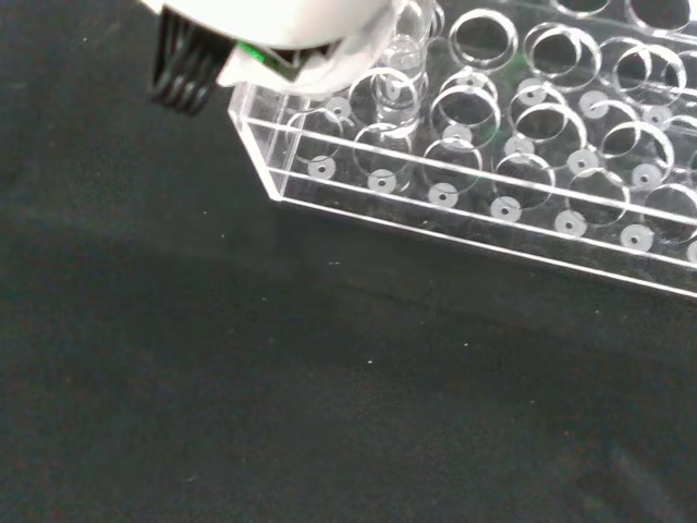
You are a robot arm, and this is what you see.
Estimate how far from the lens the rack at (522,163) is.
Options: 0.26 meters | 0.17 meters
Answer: 0.26 meters
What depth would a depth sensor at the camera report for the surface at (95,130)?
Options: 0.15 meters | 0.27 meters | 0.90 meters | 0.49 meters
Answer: 0.27 meters
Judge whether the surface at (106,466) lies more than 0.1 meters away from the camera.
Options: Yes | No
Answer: Yes
